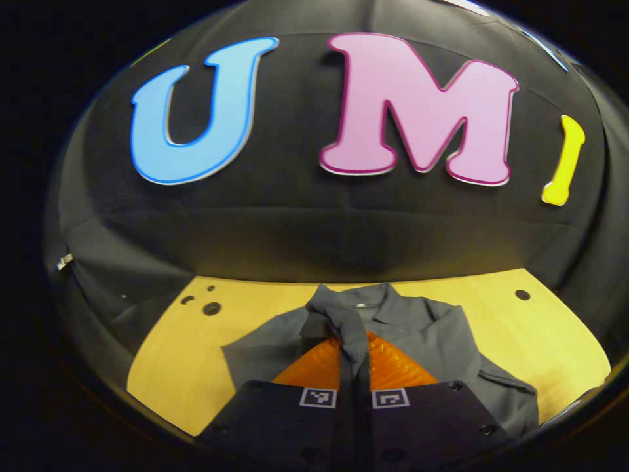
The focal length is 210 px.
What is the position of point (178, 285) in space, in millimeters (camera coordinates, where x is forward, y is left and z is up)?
(566, 455, -173)

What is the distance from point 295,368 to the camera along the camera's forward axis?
90 mm

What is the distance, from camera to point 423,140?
0.25 metres

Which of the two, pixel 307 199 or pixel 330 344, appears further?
pixel 307 199

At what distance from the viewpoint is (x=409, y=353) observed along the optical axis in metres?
0.29

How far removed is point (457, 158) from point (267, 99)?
1.034 feet

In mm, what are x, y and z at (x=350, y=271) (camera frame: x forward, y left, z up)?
(463, -81, -92)

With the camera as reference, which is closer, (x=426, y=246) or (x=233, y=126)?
(x=233, y=126)

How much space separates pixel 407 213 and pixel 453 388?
1.087ft

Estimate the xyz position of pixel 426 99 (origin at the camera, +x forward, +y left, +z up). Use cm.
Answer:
(21.2, -14.9, 23.1)

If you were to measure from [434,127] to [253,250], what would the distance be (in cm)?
42.8

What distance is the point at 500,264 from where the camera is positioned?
16.04 inches

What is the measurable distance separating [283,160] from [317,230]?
0.16 m

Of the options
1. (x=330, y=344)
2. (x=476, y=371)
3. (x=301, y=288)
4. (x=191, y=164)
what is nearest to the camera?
(x=330, y=344)

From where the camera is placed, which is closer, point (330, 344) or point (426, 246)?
point (330, 344)

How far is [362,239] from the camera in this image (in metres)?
0.39

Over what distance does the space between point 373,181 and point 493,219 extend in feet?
0.93

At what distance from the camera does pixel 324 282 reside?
0.51 meters

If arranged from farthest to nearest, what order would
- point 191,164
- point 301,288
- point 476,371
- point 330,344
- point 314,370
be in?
point 301,288, point 191,164, point 476,371, point 330,344, point 314,370

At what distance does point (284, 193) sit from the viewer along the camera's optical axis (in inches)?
13.50

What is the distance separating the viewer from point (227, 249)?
0.45 m

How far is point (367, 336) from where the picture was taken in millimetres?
122

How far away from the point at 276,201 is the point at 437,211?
287mm
